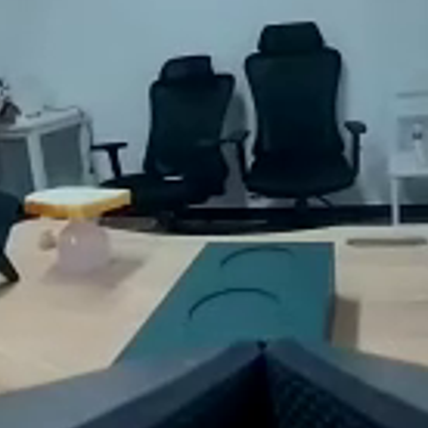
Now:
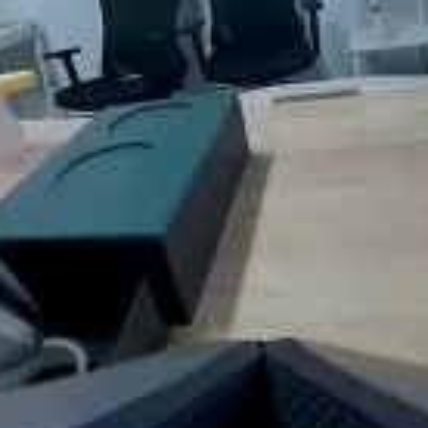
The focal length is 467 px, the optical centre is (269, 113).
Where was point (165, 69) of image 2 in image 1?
[207, 174]
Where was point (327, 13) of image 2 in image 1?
[368, 136]
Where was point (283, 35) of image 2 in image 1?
[324, 152]
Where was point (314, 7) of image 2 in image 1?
[357, 129]
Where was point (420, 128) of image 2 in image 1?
out of view
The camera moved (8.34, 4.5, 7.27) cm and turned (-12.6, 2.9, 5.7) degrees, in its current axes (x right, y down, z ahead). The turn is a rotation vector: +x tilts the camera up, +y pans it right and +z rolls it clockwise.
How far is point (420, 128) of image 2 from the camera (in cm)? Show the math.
Same point in image 1: out of view, so can't triangulate
Depth ≈ 47.3 cm
